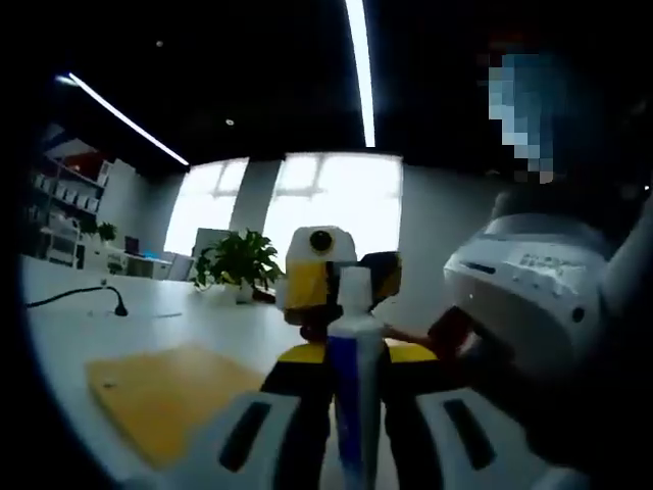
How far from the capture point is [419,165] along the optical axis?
284.7 centimetres

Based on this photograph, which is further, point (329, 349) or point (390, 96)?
point (390, 96)

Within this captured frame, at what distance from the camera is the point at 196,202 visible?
3326 millimetres

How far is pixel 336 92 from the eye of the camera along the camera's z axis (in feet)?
7.363

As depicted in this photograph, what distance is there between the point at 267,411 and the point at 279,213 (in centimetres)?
322.8

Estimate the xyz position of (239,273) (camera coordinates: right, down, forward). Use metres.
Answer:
(-0.540, 0.108, 0.969)

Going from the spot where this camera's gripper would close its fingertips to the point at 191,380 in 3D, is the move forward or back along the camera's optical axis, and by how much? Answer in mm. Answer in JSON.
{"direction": "forward", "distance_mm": 45}

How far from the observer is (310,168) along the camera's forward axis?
313.5 centimetres

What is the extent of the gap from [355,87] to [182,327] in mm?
2900

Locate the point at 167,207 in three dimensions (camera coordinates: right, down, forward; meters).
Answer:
(-3.944, -0.954, 3.399)

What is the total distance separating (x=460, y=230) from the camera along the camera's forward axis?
2.558 metres

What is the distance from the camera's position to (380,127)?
9.032ft

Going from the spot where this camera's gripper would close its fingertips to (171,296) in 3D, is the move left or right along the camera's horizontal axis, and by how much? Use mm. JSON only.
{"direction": "left", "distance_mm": 698}

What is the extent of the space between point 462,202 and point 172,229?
206.75 inches

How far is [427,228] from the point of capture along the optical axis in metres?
2.657

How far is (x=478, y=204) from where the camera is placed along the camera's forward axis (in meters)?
2.573

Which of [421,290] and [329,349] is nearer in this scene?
[329,349]

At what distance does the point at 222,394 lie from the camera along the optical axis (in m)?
0.170

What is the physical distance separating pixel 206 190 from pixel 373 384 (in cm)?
440.3

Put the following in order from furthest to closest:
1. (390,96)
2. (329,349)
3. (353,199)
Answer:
1. (353,199)
2. (390,96)
3. (329,349)

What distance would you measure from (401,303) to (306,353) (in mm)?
2613

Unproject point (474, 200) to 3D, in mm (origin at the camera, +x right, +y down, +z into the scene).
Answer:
(1796, -715, 2592)

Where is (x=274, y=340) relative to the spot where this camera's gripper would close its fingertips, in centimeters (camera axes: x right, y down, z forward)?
(-19.0, 18.5, 38.5)

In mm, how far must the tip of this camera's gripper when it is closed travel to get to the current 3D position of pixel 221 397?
178

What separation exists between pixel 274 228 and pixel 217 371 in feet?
9.804

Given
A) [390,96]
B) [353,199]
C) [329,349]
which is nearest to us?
[329,349]
